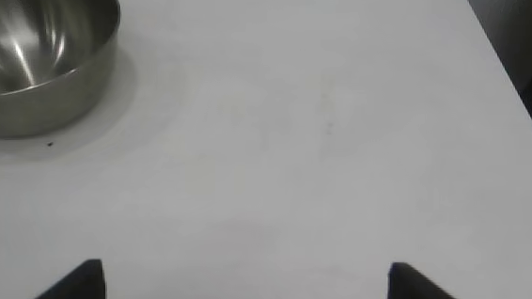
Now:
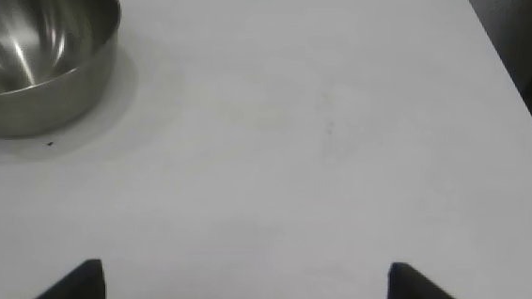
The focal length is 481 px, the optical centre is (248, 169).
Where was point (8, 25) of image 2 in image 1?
[8, 26]
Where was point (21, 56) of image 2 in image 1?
[21, 57]
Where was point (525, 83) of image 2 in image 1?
[525, 82]
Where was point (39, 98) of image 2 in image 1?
[38, 98]
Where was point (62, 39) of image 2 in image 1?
[62, 40]
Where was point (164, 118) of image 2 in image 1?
[163, 119]
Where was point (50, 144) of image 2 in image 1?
[50, 144]
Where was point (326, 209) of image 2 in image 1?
[326, 208]
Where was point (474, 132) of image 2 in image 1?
[473, 131]
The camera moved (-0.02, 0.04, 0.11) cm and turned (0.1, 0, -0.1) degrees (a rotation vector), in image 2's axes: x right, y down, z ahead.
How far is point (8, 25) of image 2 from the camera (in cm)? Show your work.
Same point in image 1: (8, 26)
Lens distortion: small
Without the rotation = (8, 26) rotated by (-0.1, 0, 0.1) degrees = (8, 26)
Parallax in y = 26 - 25 = 1 px, too small to triangulate
Estimated depth ≈ 52.7 cm
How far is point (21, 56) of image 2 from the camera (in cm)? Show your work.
Same point in image 1: (21, 57)
Lens distortion: small
Without the rotation = (21, 57) rotated by (-0.1, 0, 0.1) degrees = (21, 57)
Parallax in y = 57 - 56 = 1 px, too small to triangulate
Estimated depth ≈ 53.2 cm
